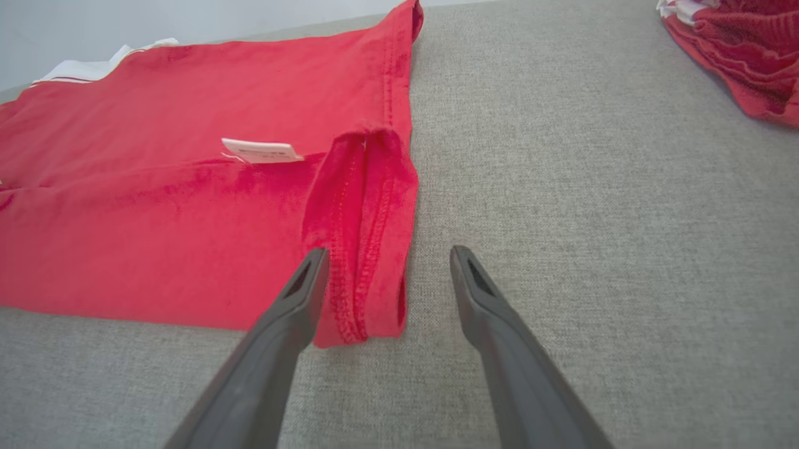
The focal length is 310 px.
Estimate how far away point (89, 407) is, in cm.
11.7
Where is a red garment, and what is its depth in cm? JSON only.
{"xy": [159, 232], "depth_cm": 15.9}
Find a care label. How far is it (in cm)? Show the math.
Pixel: (256, 151)
Endpoints: (229, 149), (301, 156)
Apparent size = √((301 - 229)² + (156 - 149)²) = 72 px
Real size ≈ 3.4 cm
Depth = focal length × real size / apparent size = 310 × 3.4 / 72 = 14.6 cm
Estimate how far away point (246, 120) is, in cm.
20.5
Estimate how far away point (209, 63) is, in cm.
25.9
